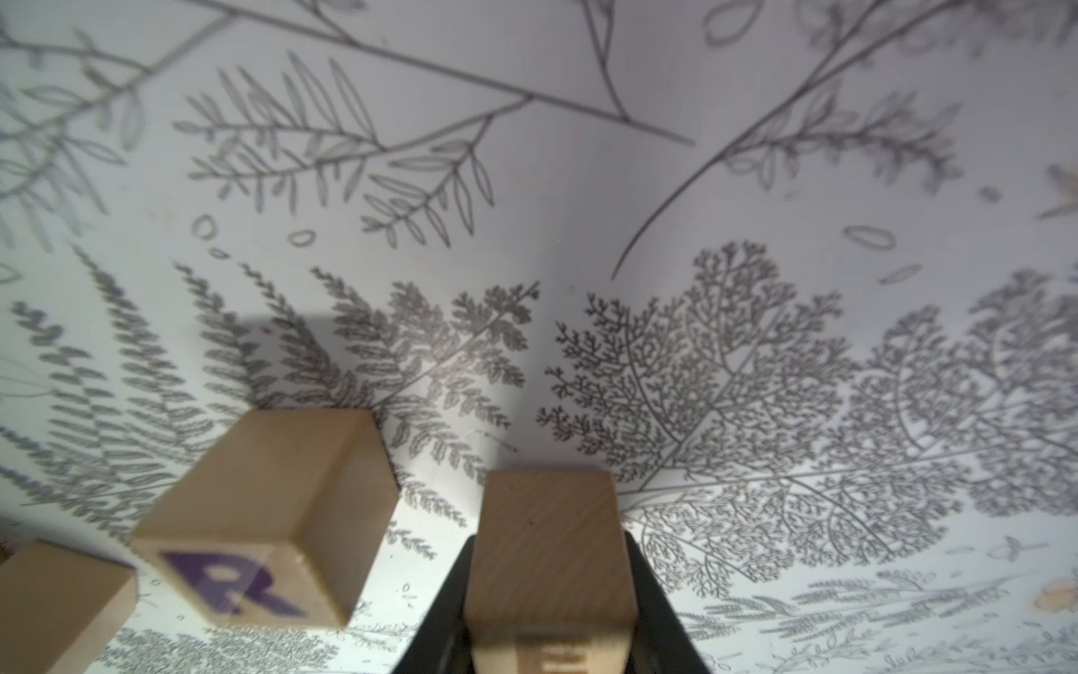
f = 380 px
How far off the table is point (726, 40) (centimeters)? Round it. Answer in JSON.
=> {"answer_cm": 0}
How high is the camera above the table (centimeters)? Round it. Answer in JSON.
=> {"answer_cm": 6}
